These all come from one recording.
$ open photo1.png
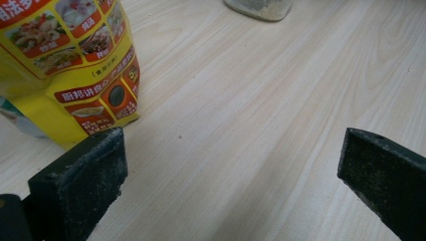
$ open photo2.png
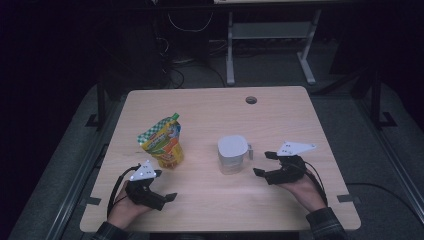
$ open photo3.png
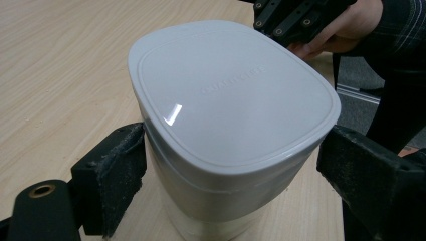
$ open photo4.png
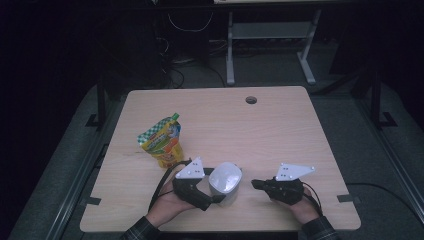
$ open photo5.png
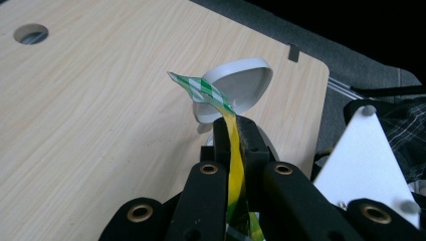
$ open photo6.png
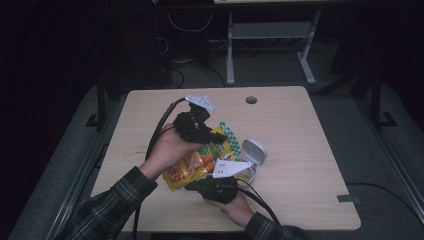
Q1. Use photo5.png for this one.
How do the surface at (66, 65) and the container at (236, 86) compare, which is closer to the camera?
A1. The container at (236, 86).

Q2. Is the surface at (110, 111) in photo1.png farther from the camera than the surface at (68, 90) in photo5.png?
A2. No.

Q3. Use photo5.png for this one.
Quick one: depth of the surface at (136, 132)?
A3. Approx. 31.9 cm.

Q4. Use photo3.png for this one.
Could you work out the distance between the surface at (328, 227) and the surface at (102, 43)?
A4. Approx. 32.8 cm.

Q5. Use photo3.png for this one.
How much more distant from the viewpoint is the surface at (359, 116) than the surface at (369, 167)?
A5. Approx. 109.7 cm.

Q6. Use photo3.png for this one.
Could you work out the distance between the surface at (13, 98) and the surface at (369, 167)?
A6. Approx. 29.5 cm.

